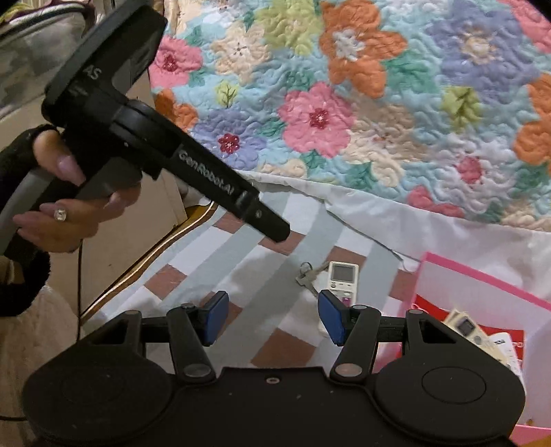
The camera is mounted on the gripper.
Prompt: Which one's nearer, the spot at pixel x=414, y=151 or the spot at pixel x=92, y=289? Return JSON.
Response: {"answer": "spot at pixel x=414, y=151"}

Prompt: How far is the spot at pixel x=92, y=289 away from the spot at pixel x=414, y=151 in inches? Round it. Return JSON.
Response: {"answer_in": 25}

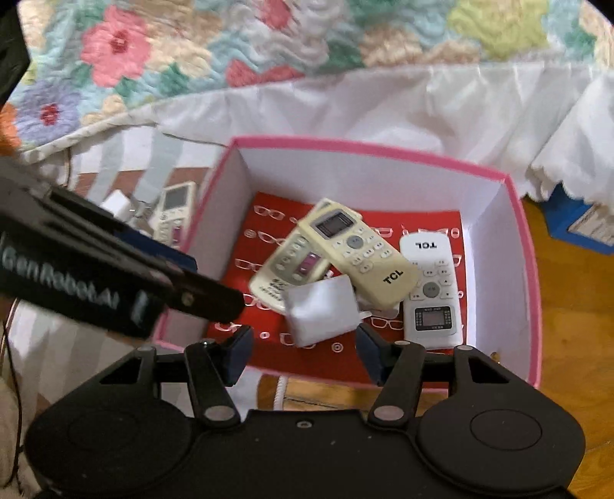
Prompt: Which one's nearer, the spot at pixel x=349, y=159 or the spot at pixel x=163, y=233? Return JSON.
Response: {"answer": "spot at pixel x=349, y=159"}

Prompt: How far is the spot at pixel x=226, y=483 away from the spot at pixel x=349, y=159 in inches? Round it. Return JSON.
Response: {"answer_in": 11}

